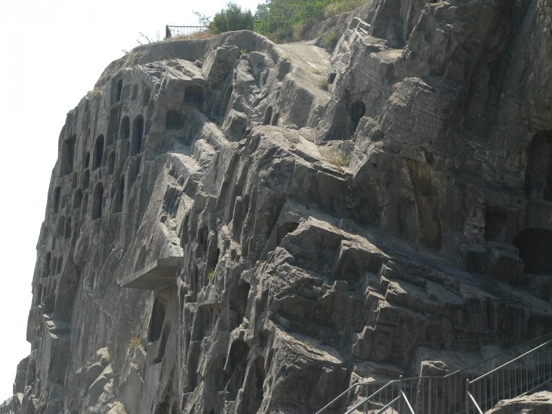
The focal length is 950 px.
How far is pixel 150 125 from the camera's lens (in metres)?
31.7

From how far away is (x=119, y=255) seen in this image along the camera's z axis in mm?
31469

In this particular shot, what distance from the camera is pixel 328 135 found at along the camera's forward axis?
21.3 m

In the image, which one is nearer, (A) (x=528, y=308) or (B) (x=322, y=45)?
(A) (x=528, y=308)

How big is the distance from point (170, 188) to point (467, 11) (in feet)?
38.5

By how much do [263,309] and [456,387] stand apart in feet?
13.5

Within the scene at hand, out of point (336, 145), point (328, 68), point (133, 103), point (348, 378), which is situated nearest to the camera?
point (348, 378)

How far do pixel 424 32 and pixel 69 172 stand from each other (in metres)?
23.1

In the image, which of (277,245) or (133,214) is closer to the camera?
(277,245)

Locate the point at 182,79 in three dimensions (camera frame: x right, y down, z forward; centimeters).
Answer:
(-310, -422, 3139)

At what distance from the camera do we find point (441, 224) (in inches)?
751

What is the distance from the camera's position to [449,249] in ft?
62.1

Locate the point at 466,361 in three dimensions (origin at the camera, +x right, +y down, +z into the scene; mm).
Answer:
(3341, 2710, 16641)

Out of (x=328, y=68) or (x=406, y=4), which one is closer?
(x=406, y=4)

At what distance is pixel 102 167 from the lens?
34906 mm

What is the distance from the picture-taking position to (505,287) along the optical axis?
1845 cm

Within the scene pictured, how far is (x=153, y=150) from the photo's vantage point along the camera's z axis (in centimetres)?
3130

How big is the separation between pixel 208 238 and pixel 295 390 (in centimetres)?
600

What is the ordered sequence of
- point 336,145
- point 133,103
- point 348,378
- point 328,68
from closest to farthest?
point 348,378, point 336,145, point 328,68, point 133,103

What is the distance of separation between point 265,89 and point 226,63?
157 inches

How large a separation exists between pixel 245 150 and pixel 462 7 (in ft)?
18.1

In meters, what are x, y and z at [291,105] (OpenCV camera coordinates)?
(0.41, -2.67, 25.05)

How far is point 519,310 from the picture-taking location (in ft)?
57.9
